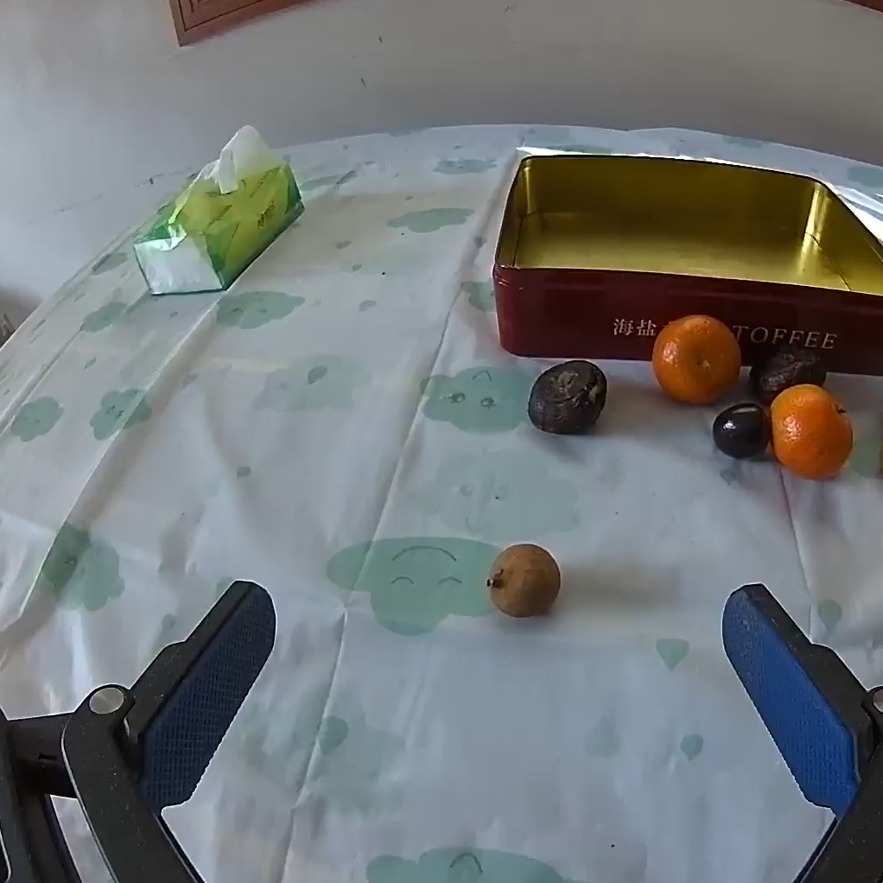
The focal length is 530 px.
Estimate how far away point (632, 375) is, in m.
0.257
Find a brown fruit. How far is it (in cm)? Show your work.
Position in the image: (526, 580)
Opposite edges: (487, 580), (560, 580)
Size in pixels = 560 - 487 = 73 px
Real size ≈ 2.4 cm
Depth = focal length × real size / size in pixels = 530 × 2.4 / 73 = 17.4 cm
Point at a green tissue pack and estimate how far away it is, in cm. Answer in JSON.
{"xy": [228, 213], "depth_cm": 35.5}
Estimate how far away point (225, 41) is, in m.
0.610
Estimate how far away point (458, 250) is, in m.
0.358
